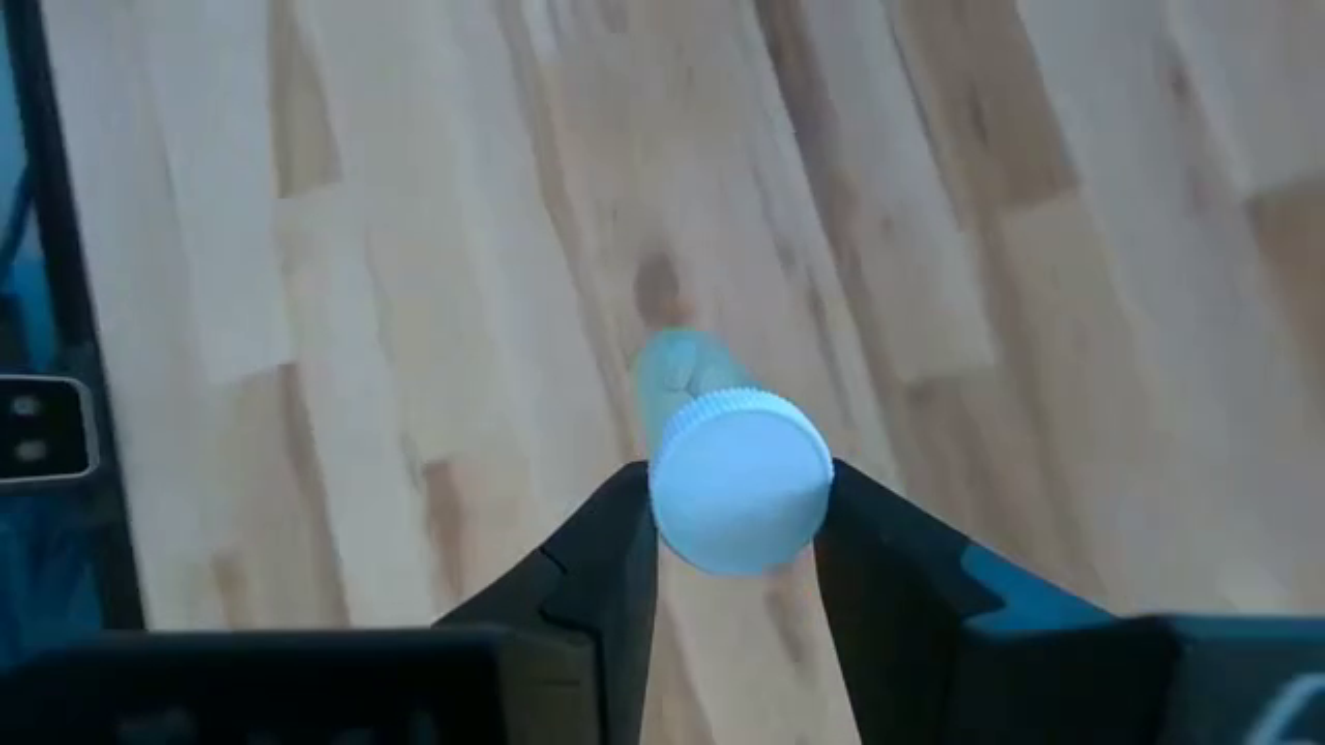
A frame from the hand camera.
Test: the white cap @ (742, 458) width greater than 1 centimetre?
yep
